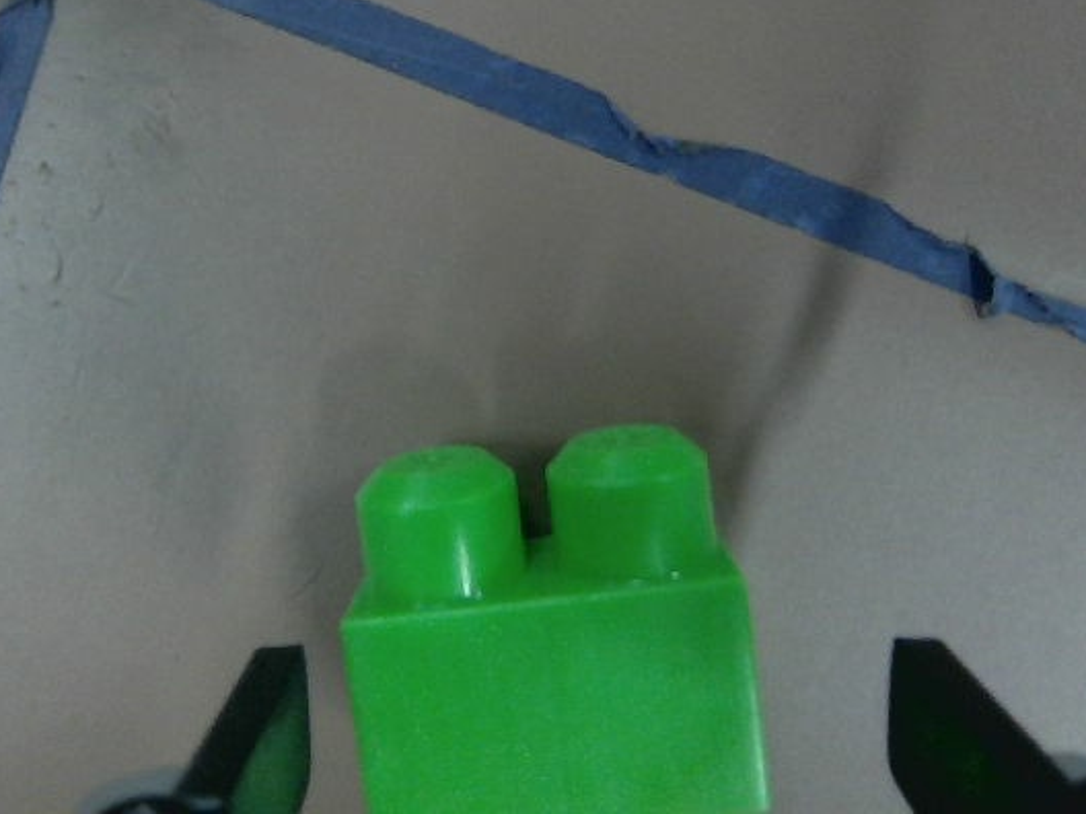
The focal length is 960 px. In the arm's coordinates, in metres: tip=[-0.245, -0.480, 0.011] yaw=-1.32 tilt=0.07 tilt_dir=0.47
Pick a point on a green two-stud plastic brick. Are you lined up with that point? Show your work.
Green two-stud plastic brick: at (566, 671)
Where the gripper would land: (593, 667)
Offset right in the picture ≈ -0.006 m
Offset up in the picture ≈ 0.007 m
Picture right, in the arm's axes = (cos(yaw), sin(yaw)) = (cos(-1.32), sin(-1.32)) = (0.248, -0.969)
Picture up, in the arm's axes = (-sin(yaw), cos(yaw)) = (0.969, 0.248)
Move = offset right × picture right + offset up × picture up = -0.006 × (0.248, -0.969) + 0.007 × (0.969, 0.248) = (0.005, 0.008) m
Goal = tip + move = (-0.245, -0.480) + (0.005, 0.008) = (-0.240, -0.472) m
Distance to move = √(0.005² + 0.008²) = 0.009 m
Lined up (within 0.02 m)? 0.009 < 0.02, so yes
